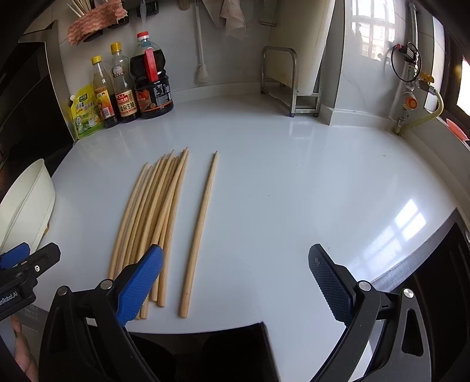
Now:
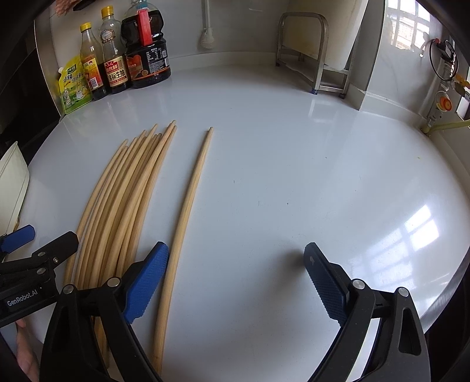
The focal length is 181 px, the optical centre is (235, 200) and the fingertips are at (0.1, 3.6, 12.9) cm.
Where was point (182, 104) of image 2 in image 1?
[189, 134]
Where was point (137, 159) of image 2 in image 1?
[163, 176]
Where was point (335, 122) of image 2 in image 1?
[312, 138]
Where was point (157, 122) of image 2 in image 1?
[173, 148]
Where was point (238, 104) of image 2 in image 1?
[232, 132]
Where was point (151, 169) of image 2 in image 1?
[175, 185]
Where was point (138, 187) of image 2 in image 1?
[167, 199]
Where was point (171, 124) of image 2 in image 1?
[185, 149]
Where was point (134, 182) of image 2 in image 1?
[163, 195]
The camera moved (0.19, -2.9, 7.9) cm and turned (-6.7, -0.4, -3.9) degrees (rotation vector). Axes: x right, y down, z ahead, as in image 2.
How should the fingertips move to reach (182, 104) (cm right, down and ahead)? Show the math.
In image 1: (189, 134)
Lens distortion: too large to triangulate
Estimated depth ≈ 24.0 cm
Right of the camera ≈ -8.2 cm
Down from the camera ≈ -14.7 cm
From the fingertips = (right, down, depth) - fingertips = (-8.2, -14.7, 24.0) - (0.1, 3.6, 12.9) = (-8.3, -18.3, 11.1) cm
Would closing now pinch that exact spot? no
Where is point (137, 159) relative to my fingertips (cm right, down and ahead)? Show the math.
In image 1: (163, 176)
Lens distortion: too large to triangulate
Estimated depth ≈ 16.1 cm
Right of the camera ≈ -10.0 cm
Down from the camera ≈ -4.2 cm
From the fingertips = (right, down, depth) - fingertips = (-10.0, -4.2, 16.1) - (0.1, 3.6, 12.9) = (-10.1, -7.8, 3.2) cm
Would closing now pinch that exact spot? no
